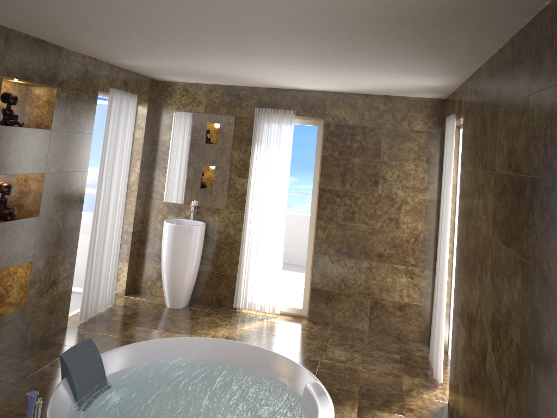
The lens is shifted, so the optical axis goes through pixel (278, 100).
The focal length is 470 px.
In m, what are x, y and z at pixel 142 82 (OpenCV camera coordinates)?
(-1.55, -0.21, 5.38)

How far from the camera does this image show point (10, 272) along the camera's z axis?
3.87m

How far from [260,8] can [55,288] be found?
3328 millimetres

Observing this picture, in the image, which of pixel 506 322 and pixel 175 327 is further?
pixel 175 327

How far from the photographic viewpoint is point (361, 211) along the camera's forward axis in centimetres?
507

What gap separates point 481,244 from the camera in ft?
9.33

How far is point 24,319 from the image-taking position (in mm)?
3788

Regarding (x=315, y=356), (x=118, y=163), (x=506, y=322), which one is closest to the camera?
(x=506, y=322)

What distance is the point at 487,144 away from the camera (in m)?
2.89

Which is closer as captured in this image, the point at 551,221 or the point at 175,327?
the point at 551,221

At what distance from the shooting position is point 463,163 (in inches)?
145

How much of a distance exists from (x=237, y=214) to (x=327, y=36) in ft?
10.2

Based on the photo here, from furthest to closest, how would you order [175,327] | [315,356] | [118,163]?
[118,163] > [175,327] > [315,356]

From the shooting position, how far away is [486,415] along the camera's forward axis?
8.06 ft

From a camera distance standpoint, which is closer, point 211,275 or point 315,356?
point 315,356

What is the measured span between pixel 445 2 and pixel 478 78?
1.44m

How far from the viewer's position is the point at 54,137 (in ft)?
13.1

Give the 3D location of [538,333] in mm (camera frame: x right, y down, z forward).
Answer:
(988, 882, 1785)

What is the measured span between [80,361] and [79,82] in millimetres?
2263

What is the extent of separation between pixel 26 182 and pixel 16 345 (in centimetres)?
127

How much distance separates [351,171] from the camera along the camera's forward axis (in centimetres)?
514

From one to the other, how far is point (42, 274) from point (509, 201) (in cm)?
367

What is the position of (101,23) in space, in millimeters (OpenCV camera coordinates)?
(-1145, -499, 3040)
